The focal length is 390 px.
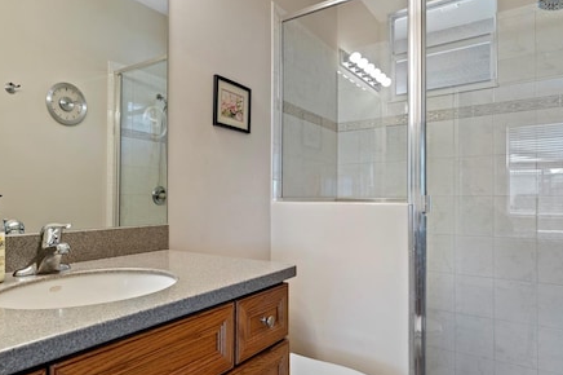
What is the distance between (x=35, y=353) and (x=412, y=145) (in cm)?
171

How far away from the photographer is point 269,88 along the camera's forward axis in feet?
6.96

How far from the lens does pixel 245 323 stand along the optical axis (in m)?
0.90

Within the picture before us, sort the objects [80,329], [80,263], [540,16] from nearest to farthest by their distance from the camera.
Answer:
[80,329] < [80,263] < [540,16]

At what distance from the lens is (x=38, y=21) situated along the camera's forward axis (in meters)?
1.05

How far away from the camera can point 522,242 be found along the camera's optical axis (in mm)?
2214

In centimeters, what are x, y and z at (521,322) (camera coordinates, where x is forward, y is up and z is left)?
(220, -71, -123)

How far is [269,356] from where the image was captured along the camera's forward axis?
99 centimetres

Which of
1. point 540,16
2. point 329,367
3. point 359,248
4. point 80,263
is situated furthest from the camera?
point 540,16

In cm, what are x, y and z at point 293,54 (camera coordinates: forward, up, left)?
(228, 74, -6)

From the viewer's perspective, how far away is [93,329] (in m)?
0.55

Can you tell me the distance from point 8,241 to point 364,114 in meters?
2.01

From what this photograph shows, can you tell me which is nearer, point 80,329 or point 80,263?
point 80,329

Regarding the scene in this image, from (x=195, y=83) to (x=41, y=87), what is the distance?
2.14ft

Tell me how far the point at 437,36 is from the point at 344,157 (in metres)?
0.79

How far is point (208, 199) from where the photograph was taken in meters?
1.67

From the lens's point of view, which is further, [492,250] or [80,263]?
[492,250]

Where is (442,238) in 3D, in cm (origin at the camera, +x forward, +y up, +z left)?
(224, -28, -85)

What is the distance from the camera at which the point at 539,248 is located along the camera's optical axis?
218cm

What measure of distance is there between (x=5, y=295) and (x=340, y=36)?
2.21 meters

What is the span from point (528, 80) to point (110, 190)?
2120mm

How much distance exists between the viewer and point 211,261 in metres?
1.15

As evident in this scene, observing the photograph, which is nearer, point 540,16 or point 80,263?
point 80,263
